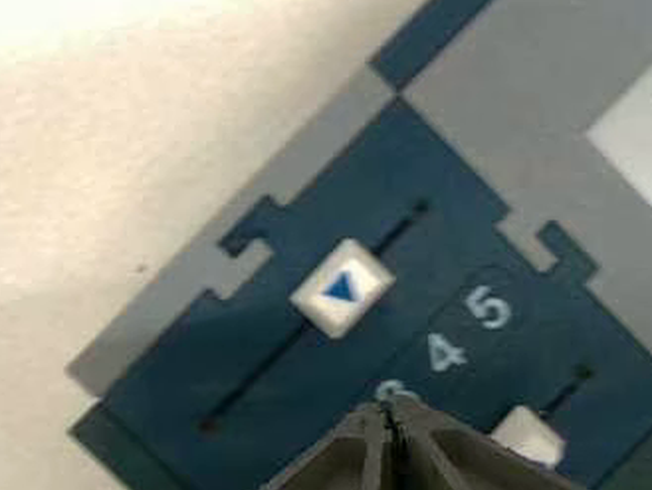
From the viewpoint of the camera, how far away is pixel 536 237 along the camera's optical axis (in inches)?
7.90

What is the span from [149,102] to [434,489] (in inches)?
8.13

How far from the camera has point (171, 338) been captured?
196mm

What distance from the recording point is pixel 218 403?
0.20 m

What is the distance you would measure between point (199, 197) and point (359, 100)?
10.0 centimetres

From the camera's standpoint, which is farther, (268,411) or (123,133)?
(123,133)

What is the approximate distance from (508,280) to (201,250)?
0.234 ft

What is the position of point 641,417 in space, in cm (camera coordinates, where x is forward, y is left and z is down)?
(20.3, -7.5, 4.1)

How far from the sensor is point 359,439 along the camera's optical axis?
0.379ft

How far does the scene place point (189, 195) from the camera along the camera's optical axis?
0.28m

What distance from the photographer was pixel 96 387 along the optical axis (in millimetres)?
196

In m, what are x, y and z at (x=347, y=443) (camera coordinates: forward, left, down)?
(0.114, -0.003, 0.027)

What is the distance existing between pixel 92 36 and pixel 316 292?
141mm

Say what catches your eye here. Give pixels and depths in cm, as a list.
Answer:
- top slider (341, 290): 18.7 cm

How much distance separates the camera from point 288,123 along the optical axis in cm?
28.5

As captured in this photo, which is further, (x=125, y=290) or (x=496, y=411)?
(x=125, y=290)

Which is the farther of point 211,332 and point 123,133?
point 123,133

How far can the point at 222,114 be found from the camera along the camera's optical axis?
0.28m
